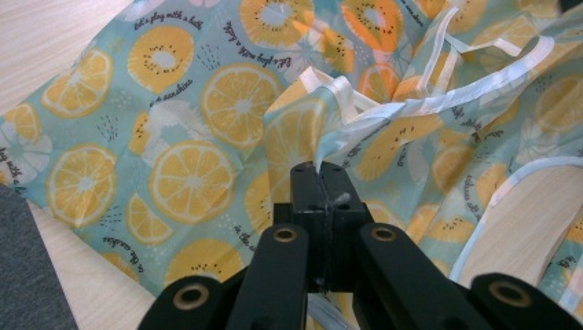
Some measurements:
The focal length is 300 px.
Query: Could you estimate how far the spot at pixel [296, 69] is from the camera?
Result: 19.7 cm
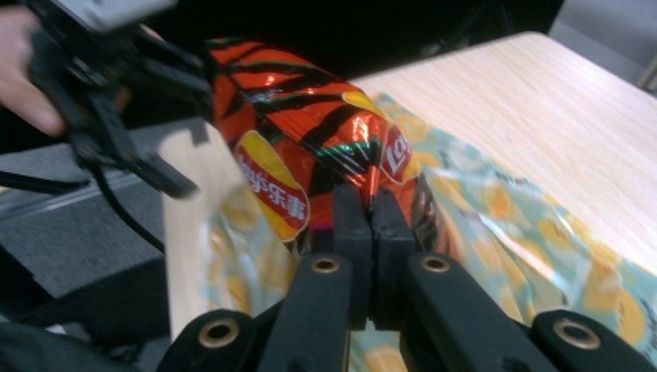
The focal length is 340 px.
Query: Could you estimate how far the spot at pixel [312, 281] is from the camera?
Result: 6.3 cm
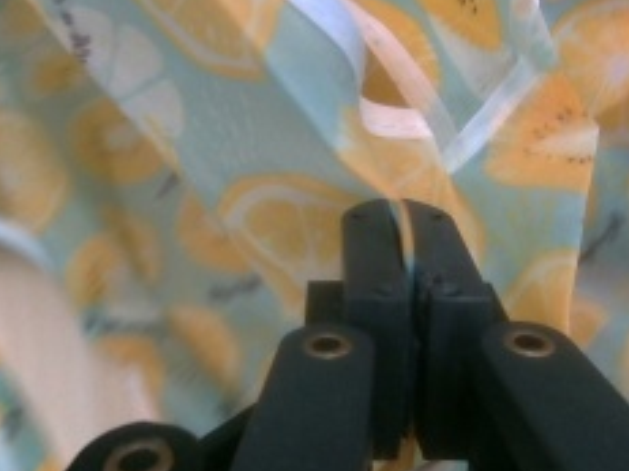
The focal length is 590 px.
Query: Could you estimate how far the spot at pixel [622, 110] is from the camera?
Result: 20.3 cm
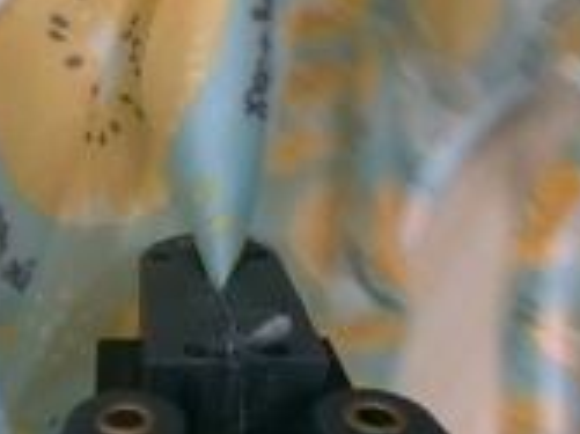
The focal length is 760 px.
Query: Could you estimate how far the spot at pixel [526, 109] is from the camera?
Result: 32.0 cm
